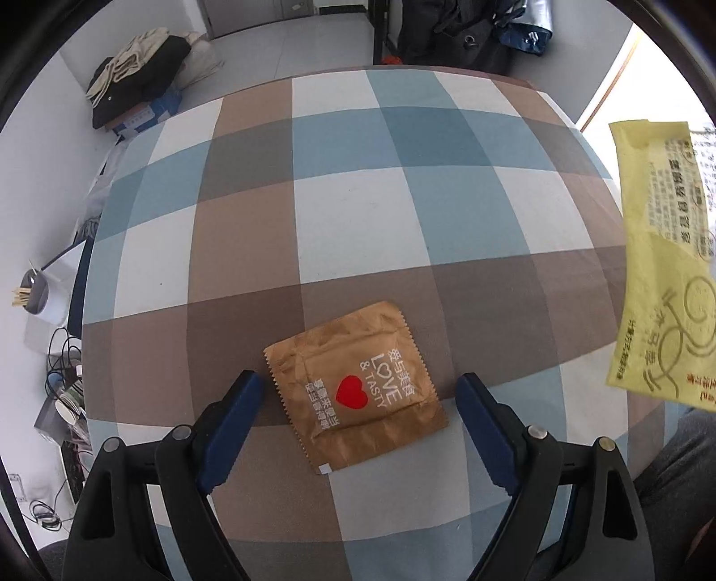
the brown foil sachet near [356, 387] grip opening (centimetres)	6.3
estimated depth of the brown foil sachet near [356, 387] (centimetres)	11.1
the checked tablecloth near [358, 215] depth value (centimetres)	13.7
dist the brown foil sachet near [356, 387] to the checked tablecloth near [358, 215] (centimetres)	8.5
